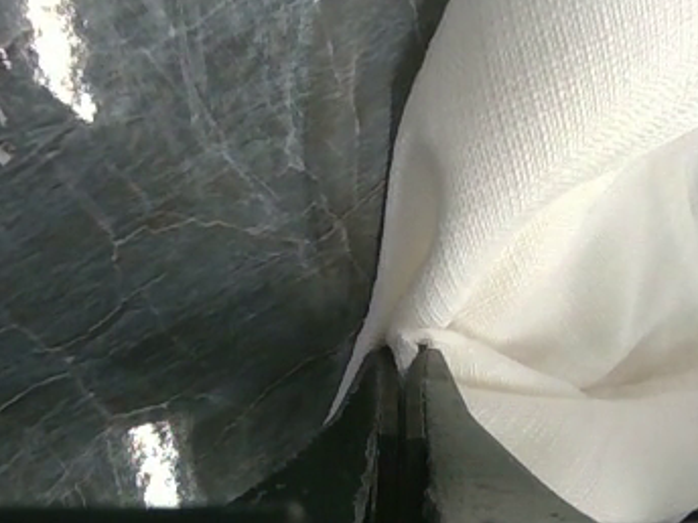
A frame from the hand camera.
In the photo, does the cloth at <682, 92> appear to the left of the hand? nope
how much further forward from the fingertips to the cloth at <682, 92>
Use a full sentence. Along the gripper's pointing direction, the cloth at <682, 92> lies ahead of the fingertips by 23 mm.
